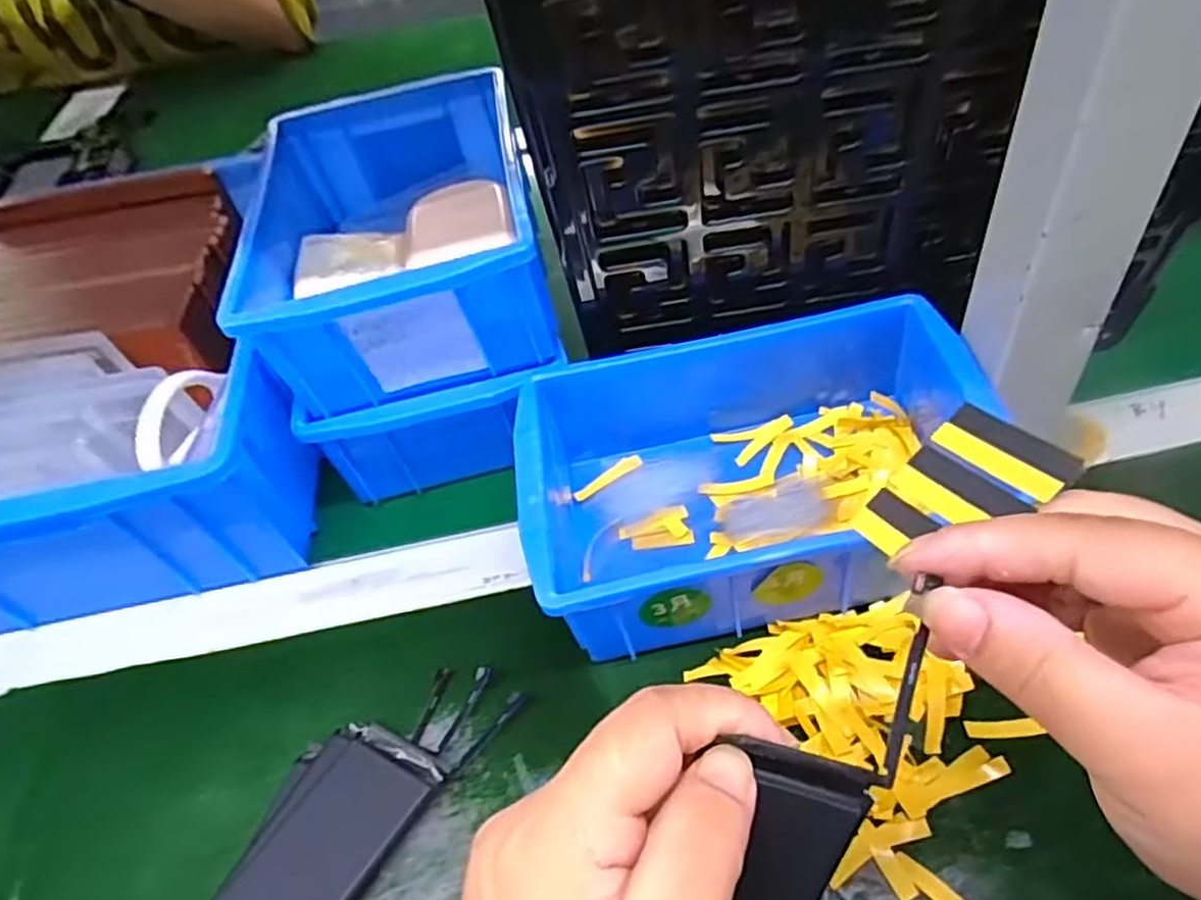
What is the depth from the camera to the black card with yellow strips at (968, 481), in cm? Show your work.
Edges: (1015, 426), (889, 559)
Real size parallel to the image plane ≈ 4.9 cm
Apparent size = √((1015 − 889)² + (559 − 426)²) = 183 px
Focal length ≈ 740 px
Distance = focal length × real size / apparent size = 740 × 4.9 / 183 = 19.8 cm
